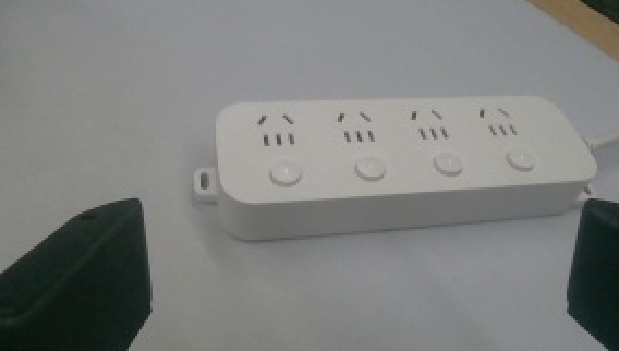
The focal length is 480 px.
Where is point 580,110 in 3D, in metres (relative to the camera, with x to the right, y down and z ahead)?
(0.191, -0.046, 0.335)

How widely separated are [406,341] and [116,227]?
0.545 feet

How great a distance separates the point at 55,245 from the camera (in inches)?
2.90

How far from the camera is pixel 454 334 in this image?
0.217 metres

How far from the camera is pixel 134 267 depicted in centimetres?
8.5

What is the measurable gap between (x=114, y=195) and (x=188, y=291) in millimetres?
67

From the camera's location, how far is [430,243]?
0.812ft

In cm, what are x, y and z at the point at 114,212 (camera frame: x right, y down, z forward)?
(-3.5, 0.7, 8.4)

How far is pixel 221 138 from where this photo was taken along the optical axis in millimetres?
232

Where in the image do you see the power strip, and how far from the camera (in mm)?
(404, 164), 237 mm

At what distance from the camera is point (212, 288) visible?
215mm

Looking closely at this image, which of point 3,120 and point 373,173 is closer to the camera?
point 373,173

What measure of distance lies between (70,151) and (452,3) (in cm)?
32.2

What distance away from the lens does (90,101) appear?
0.915 ft

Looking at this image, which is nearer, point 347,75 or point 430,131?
point 430,131

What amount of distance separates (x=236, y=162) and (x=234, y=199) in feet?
0.069

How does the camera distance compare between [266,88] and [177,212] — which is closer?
[177,212]

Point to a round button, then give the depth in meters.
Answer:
(286,171), 0.222 meters

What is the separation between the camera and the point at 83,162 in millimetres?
250
